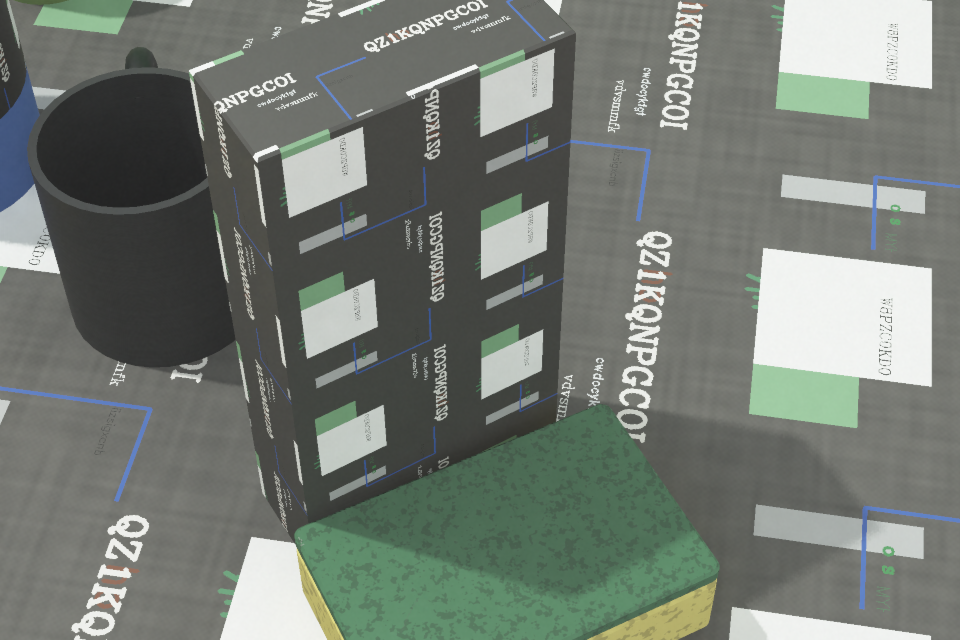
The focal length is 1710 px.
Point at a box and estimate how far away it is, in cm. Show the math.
Position in the image: (391, 238)
Opposite edges: (227, 291), (565, 232)
Apparent span = √((565 - 227)² + (291 - 232)²) = 343 px
Real span ≈ 9.7 cm
Distance from the camera = focal length · real span / apparent span = 1710 · 9.7 / 343 = 48.4 cm
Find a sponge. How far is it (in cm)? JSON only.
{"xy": [516, 548], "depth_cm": 51.1}
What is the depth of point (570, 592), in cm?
50.1
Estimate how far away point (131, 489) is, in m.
0.565
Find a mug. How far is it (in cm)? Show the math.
Position in the image: (140, 255)
Opposite edges: (101, 75), (152, 367)
Apparent span = √((152 - 101)² + (367 - 75)²) = 296 px
Real span ≈ 10.2 cm
Distance from the camera = focal length · real span / apparent span = 1710 · 10.2 / 296 = 58.9 cm
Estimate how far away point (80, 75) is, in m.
0.698
